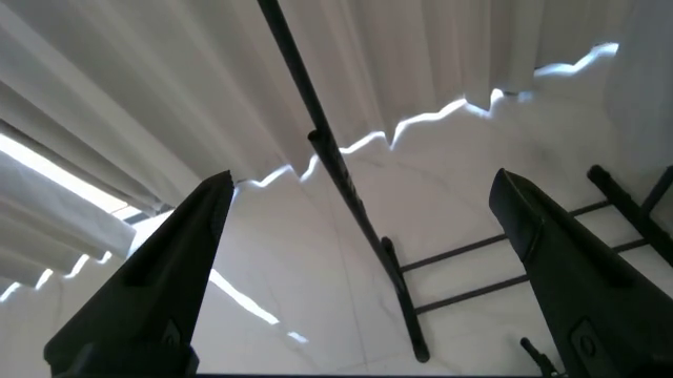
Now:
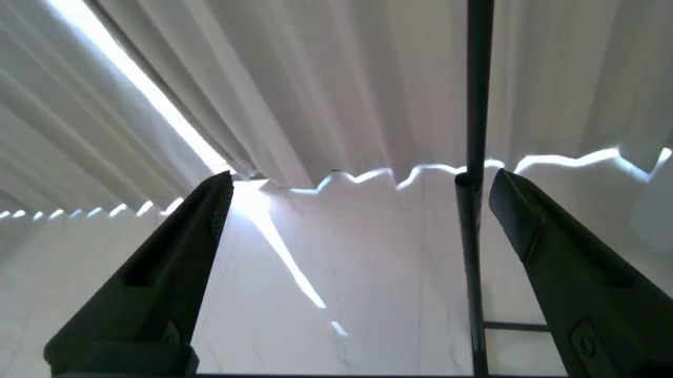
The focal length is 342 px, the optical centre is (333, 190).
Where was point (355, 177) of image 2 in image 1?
[261, 182]
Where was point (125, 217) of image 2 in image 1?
[20, 296]
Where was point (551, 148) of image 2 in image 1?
[416, 108]
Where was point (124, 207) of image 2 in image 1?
[17, 285]
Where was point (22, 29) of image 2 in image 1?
out of view
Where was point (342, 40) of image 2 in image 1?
[204, 54]
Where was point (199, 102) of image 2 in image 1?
[74, 147]
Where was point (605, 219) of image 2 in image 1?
[469, 155]
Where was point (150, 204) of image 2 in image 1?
[50, 272]
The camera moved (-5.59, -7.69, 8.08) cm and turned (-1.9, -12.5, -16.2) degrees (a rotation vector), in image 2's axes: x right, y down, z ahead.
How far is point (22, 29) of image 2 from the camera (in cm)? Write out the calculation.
Same point in image 1: out of view, so can't triangulate
Depth by eye ≈ 115.3 cm
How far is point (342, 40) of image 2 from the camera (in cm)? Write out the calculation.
Same point in image 1: (204, 54)
Lens distortion: small
Corrected for the turn = (204, 54) rotated by (1.9, 12.5, 16.2) degrees = (324, 27)
Parallax in x = 324 - 342 = -18 px
Pixels from centre = 324 - 333 = -9 px
Depth = (focal length * move right - pixels from centre * move ahead) / parallax = (342 * (-5.59) - (-9) * 8.08) / (-18) = (-1911.78 - (-72.72)) / (-18) = -1839.06 / (-18) = 102.2 cm
